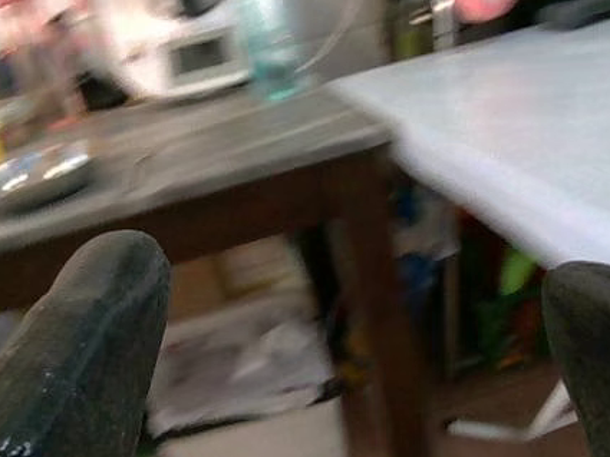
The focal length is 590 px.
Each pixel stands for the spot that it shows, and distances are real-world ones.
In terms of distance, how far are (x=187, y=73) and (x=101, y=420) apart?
90.8cm

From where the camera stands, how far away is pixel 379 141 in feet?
1.924

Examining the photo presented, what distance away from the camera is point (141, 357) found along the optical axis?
8.7 cm

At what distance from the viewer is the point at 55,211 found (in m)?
0.592

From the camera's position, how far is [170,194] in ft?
1.878

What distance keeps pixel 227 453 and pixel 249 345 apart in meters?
0.190

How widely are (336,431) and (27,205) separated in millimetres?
682

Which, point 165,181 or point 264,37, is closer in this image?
point 165,181

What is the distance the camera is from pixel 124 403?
0.259 ft

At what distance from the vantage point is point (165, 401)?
0.994 m

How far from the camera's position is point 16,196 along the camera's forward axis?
23.19 inches

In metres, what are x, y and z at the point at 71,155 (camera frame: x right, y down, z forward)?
(-0.277, -0.087, 0.698)

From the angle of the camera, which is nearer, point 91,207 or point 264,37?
point 91,207

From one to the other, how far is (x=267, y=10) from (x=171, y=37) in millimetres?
235

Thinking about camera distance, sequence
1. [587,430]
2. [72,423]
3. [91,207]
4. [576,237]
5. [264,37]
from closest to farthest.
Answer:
[72,423] → [587,430] → [576,237] → [91,207] → [264,37]

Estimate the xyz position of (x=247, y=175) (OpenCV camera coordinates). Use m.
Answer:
(-0.056, -0.053, 0.578)

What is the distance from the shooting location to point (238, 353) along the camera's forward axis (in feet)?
3.494

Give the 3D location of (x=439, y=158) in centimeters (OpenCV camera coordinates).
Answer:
(11.6, -6.0, 49.5)

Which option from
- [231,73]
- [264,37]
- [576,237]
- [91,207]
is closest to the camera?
[576,237]

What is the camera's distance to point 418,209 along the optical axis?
36.55 inches

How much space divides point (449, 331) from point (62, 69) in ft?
2.802

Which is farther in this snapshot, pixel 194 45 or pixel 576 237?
pixel 194 45

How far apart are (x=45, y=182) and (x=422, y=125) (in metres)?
0.382
